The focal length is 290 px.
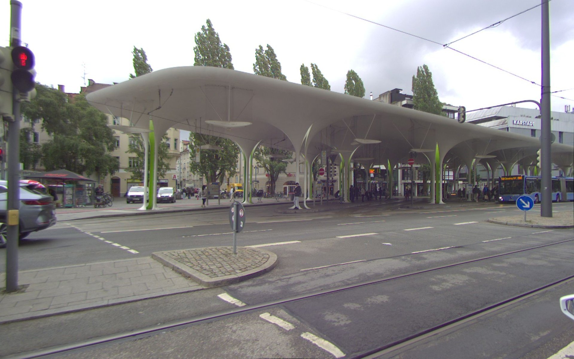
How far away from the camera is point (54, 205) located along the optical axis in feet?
25.6

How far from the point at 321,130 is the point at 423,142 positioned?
1039 centimetres

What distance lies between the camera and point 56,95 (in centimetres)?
3855

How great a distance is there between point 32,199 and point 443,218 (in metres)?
14.5

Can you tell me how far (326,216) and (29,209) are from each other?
11.0m

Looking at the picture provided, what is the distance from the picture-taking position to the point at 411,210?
19137 mm

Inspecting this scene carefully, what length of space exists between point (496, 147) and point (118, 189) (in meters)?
59.1

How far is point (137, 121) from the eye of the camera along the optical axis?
19.8m

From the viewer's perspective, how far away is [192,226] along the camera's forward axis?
10.7 metres

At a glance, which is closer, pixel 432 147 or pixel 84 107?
pixel 432 147

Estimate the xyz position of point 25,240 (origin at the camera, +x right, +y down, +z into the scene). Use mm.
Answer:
(-6685, 1440, 7451)

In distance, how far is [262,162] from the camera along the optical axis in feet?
175

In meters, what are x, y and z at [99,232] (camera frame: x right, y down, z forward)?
(-5.94, 1.52, 9.22)

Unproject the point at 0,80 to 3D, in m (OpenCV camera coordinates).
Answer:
(-3.72, -1.25, 3.80)

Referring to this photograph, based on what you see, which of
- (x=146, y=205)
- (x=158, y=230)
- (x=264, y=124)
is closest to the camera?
(x=158, y=230)

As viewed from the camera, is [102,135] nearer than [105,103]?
No

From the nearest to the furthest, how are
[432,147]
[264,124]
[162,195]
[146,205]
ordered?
[146,205], [264,124], [432,147], [162,195]

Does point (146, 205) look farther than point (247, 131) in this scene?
No

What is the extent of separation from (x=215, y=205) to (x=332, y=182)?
4442 centimetres

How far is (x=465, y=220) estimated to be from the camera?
1186 cm

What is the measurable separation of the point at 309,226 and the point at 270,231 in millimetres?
1905

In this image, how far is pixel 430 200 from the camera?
2916 centimetres

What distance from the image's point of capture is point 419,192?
223ft
